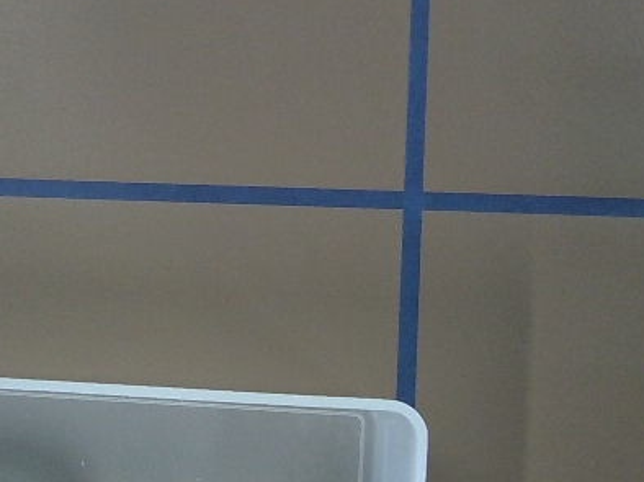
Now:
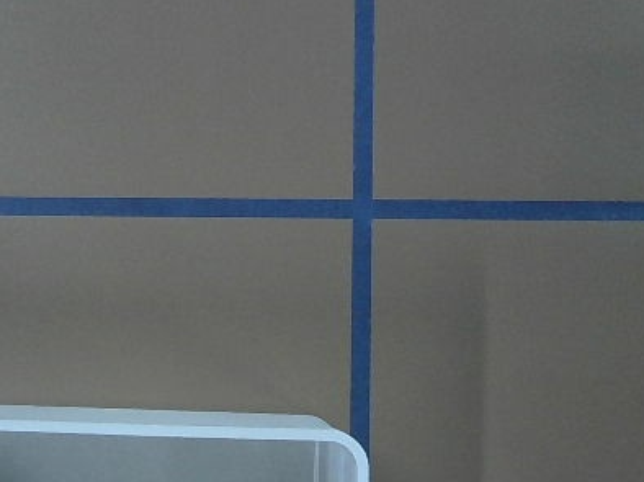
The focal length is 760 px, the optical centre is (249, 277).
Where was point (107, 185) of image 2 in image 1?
[165, 171]
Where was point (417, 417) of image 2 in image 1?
[462, 404]
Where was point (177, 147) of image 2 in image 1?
[234, 137]
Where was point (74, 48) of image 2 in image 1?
[138, 40]
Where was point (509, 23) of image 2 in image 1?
[557, 27]
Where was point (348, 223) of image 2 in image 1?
[399, 213]
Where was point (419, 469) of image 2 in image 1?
[463, 455]
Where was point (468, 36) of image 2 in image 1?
[518, 38]
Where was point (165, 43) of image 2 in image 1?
[226, 37]
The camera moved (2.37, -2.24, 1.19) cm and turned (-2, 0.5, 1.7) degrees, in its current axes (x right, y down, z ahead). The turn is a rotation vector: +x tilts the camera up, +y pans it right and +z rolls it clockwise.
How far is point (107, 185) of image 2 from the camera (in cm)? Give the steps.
In image 1: (165, 171)
Lens distortion: small
With the camera's turn undone = (165, 171) rotated by (2, -0.5, -1.7) degrees = (154, 146)
Parallax in x = 154 − 107 = 47 px
Pixels from centre = 154 − 249 = -95 px
Depth = (focal length × move right − pixels from centre × move ahead) / parallax = (760 × 2.37 − (-95) × 1.19) / 47 = (1801.2 − (-113.05)) / 47 = 1914.25 / 47 = 40.7 cm
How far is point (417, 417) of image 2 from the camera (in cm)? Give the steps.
In image 1: (462, 404)
Lens distortion: small
With the camera's turn undone = (462, 404) rotated by (2, -0.5, -1.7) degrees = (457, 370)
Parallax in y = 370 − 417 = -47 px
Pixels from centre = 370 − 277 = 93 px
Depth = (focal length × move down − pixels from centre × move ahead) / parallax = (760 × (-2.24) − 93 × 1.19) / (-47) = (-1702.4 − 110.67) / (-47) = -1813.07 / (-47) = 38.6 cm
